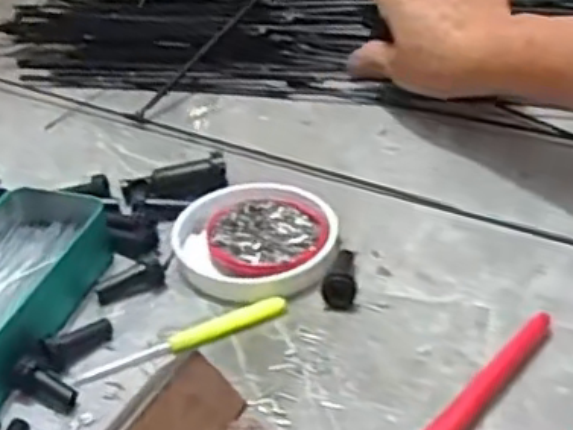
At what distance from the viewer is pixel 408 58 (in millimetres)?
545

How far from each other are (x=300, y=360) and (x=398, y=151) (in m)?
0.197

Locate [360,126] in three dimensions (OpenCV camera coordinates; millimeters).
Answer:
(49, -59, 585)

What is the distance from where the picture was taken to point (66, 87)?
2.203 ft

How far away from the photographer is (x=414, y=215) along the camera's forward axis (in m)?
0.501

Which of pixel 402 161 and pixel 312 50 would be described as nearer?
pixel 402 161

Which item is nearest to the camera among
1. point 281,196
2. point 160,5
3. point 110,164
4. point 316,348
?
point 316,348

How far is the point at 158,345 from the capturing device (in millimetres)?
419

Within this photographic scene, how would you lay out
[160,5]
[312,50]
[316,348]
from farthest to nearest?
[160,5], [312,50], [316,348]

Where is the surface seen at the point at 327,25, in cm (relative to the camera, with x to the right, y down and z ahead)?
(3.0, -14.3, 66.0)

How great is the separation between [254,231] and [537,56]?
17.8cm

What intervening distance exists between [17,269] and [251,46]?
0.951 feet

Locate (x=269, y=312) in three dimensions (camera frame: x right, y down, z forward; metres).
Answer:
(-0.009, 0.050, 0.435)

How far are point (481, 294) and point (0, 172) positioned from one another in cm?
32.4

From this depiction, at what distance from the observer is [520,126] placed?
0.575m

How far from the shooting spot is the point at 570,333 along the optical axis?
0.419 m

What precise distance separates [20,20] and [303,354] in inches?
18.02

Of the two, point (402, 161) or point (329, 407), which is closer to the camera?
point (329, 407)

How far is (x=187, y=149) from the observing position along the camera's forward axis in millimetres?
578

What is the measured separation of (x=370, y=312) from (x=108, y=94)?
0.322 metres

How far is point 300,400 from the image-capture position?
39.0cm

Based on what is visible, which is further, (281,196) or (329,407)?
(281,196)

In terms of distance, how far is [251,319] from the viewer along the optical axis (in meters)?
0.432
